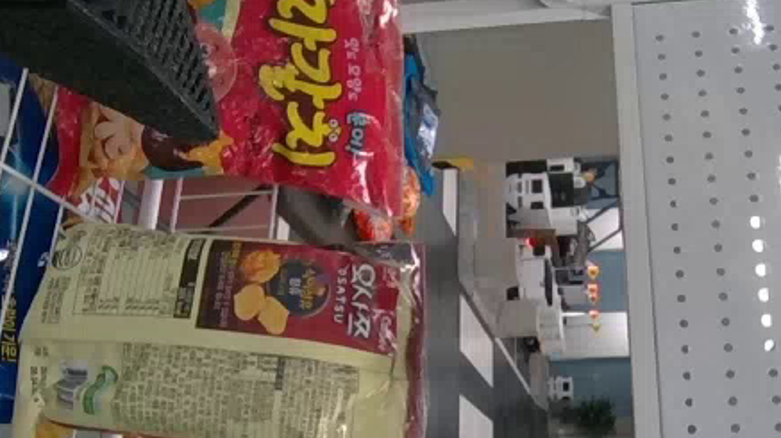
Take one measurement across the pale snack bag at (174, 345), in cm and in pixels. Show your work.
True span ~ 22.5 cm
Edge pixels: (23, 337), (422, 360)
Apparent span = sqrt((422 - 23)**2 + (360 - 337)**2) = 400 px
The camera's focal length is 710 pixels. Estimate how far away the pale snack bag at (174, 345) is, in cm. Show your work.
Distance = focal length * true span / apparent span = 710 * 22.5 / 400 = 39.9 cm
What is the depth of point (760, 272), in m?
0.431
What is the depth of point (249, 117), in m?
0.442
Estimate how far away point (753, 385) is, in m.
0.413
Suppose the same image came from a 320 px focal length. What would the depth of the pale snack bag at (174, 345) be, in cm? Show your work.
Distance = focal length * true span / apparent span = 320 * 22.5 / 400 = 18.0 cm
